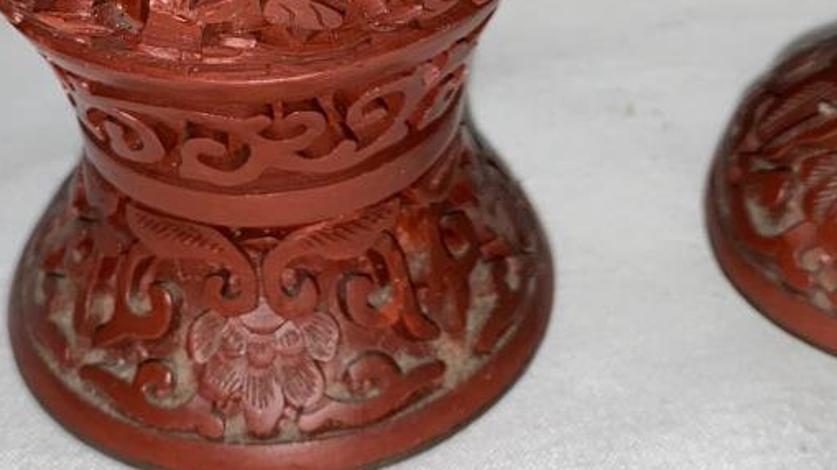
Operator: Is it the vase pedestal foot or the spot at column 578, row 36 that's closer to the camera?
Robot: the vase pedestal foot
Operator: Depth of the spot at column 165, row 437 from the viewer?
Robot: ~332 mm
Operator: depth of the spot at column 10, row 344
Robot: ~349 mm
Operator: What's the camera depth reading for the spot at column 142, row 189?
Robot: ~336 mm
